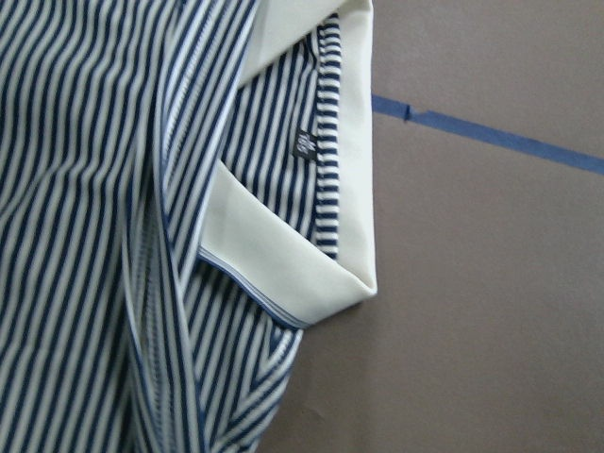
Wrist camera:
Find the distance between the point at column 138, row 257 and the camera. 19.9 centimetres
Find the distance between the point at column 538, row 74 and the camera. 26.5 centimetres
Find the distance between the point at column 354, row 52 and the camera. 23.6 centimetres
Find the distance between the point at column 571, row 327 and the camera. 23.6 centimetres
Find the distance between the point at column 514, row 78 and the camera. 26.1 centimetres
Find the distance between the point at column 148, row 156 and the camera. 20.7 centimetres
